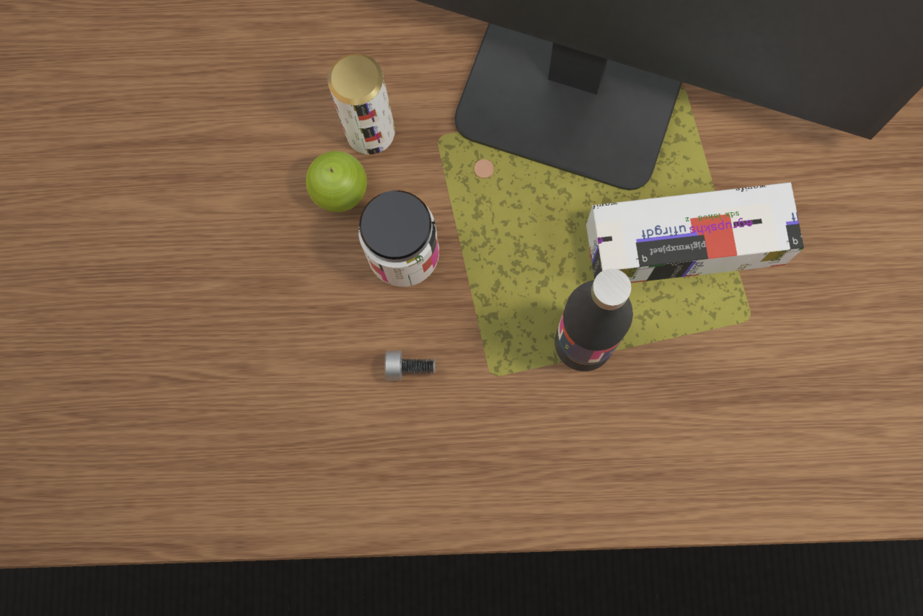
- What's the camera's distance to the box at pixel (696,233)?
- Around 38.0 in
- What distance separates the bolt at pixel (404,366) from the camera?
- Around 38.9 in
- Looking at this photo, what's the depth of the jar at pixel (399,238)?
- Around 36.8 in
